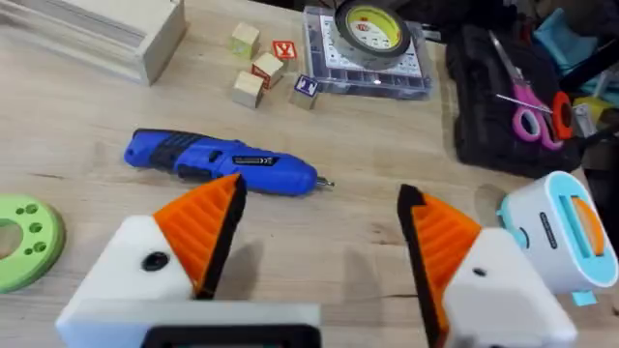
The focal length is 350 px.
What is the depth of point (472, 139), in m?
0.47
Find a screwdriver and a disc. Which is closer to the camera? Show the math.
Screwdriver: pixel (221, 160), depth ≈ 37.6 cm
Disc: pixel (27, 240), depth ≈ 31.7 cm
Comparison: 31.7 < 37.6
Closer to the camera: disc
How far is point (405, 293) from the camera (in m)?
0.41
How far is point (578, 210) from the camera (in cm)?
40.5
